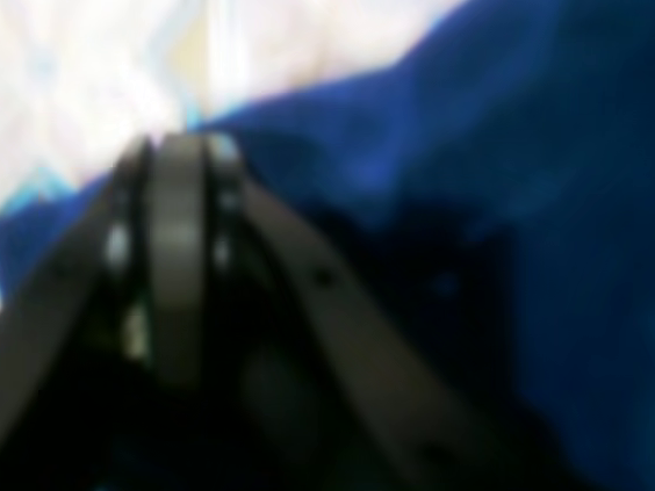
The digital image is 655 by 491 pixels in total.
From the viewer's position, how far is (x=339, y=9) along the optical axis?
4.84 inches

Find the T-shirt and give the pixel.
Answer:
(606, 237)

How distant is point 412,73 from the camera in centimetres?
12.2

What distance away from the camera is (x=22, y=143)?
0.127 meters

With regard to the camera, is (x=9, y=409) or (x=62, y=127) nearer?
(x=9, y=409)

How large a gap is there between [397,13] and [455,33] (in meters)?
0.011

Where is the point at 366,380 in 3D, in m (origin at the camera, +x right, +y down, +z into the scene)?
(0.003, 0.013, 0.067)

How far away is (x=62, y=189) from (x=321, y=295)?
7.6 centimetres

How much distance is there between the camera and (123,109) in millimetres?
125

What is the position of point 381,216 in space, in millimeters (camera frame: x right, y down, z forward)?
(9, -5, 120)

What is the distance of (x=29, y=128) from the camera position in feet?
0.415

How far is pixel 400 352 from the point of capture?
0.073 m

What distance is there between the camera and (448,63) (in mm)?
121

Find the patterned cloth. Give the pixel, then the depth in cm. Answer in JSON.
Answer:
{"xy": [49, 5], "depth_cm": 12.4}

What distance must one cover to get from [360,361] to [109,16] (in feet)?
0.305

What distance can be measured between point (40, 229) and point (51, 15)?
4.6 cm

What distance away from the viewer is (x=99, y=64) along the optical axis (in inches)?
4.89
